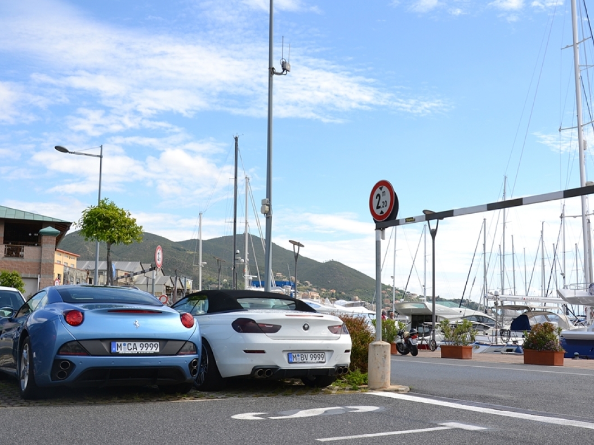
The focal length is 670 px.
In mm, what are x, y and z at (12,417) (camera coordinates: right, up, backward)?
(-2767, -1894, -6571)

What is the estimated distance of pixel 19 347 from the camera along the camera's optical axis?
26.6 ft

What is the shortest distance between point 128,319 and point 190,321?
81 cm

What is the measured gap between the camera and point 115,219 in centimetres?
2878

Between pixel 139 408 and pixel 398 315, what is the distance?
174ft

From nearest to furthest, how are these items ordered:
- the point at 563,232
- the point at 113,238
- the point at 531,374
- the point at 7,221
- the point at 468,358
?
the point at 531,374 → the point at 468,358 → the point at 113,238 → the point at 7,221 → the point at 563,232

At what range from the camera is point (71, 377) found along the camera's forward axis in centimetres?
729

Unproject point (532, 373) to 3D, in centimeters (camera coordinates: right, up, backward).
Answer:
(499, -320, -1398)

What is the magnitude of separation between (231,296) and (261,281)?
189 feet

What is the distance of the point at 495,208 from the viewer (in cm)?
1001

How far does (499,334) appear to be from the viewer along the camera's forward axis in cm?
3820

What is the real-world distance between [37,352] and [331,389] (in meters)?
4.02

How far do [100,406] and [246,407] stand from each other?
159cm

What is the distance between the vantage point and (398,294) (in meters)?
75.9

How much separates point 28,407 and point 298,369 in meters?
3.16

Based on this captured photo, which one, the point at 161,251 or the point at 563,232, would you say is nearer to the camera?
the point at 161,251

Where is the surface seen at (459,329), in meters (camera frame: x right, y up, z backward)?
(5.42, -3.59, -22.13)

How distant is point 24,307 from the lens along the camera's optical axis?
9.19 metres

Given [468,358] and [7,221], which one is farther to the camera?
[7,221]

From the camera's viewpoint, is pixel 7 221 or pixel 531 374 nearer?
pixel 531 374

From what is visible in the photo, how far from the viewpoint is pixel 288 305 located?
9.83 metres

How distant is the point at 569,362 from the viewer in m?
20.1

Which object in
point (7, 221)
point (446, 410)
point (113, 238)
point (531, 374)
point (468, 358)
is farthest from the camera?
point (7, 221)
